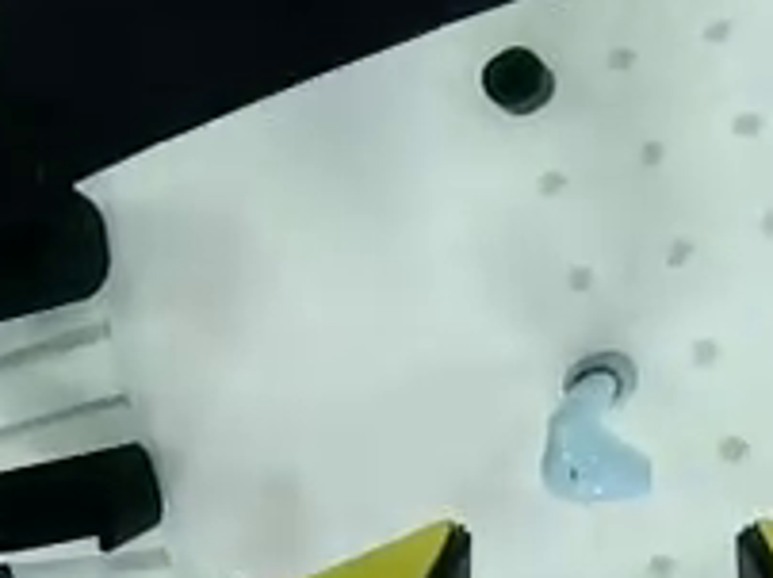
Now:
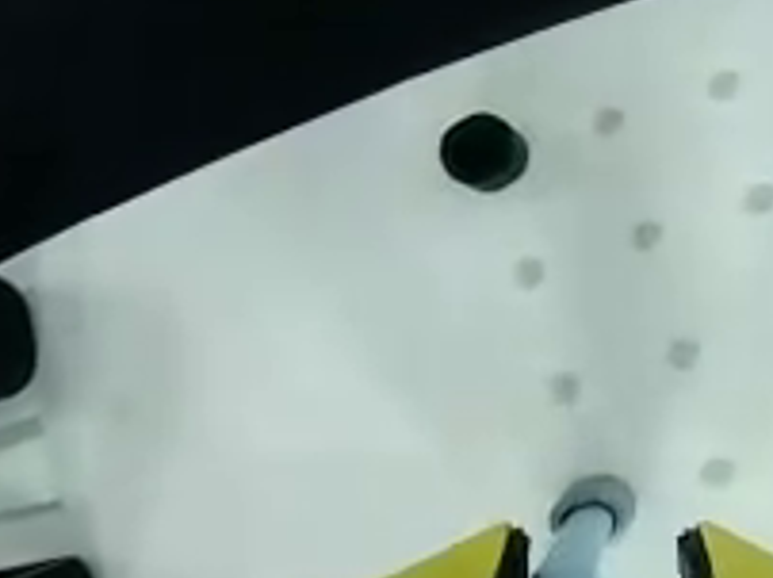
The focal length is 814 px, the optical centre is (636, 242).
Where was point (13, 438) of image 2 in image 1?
[79, 341]
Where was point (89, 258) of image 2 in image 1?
[161, 175]
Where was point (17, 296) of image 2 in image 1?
[94, 210]
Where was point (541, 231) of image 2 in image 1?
[562, 149]
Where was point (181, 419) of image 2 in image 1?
[243, 314]
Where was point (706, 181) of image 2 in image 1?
[700, 109]
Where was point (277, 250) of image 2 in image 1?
[335, 165]
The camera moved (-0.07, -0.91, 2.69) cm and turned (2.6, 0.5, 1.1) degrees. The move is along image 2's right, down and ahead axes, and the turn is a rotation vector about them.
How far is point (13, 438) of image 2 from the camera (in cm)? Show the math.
In image 1: (79, 341)
Lens distortion: too large to triangulate
Depth by eye: about 14.2 cm
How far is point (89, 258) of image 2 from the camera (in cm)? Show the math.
In image 1: (161, 175)
Lens distortion: too large to triangulate
Depth by eye: about 14.3 cm
